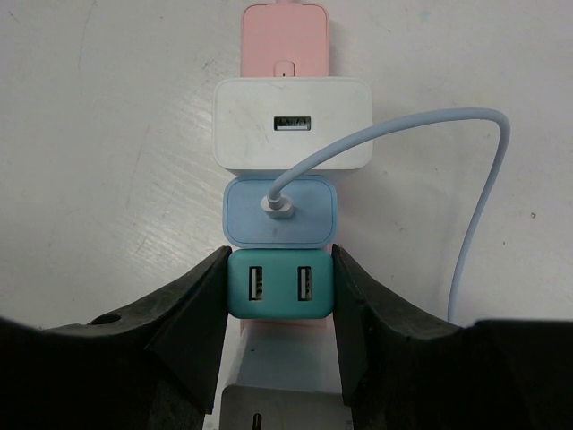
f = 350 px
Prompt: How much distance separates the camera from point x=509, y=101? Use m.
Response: The camera is 0.194 m from point x=509, y=101.

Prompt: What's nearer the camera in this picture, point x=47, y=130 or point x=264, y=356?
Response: point x=264, y=356

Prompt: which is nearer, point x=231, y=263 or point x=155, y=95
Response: Point x=231, y=263 sits closer.

